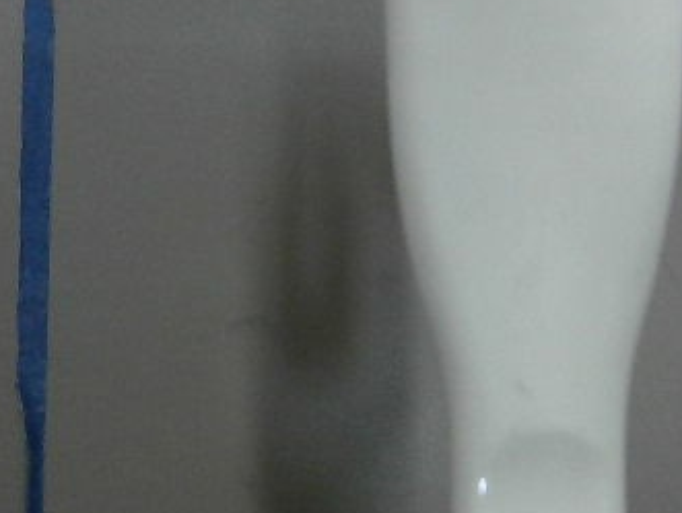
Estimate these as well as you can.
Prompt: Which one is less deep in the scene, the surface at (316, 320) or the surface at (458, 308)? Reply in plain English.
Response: Comparing the surface at (316, 320) and the surface at (458, 308), the smaller distance from the camera belongs to the surface at (458, 308).

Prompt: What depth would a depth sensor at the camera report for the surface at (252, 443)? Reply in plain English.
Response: Seen from the camera, the surface at (252, 443) lies at a depth of 33.6 centimetres.

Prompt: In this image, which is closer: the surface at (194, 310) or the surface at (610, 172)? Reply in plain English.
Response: The surface at (194, 310) and the surface at (610, 172) differ in depth, and the closer of them is the surface at (610, 172).

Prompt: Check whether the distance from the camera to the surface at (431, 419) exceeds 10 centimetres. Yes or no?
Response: yes

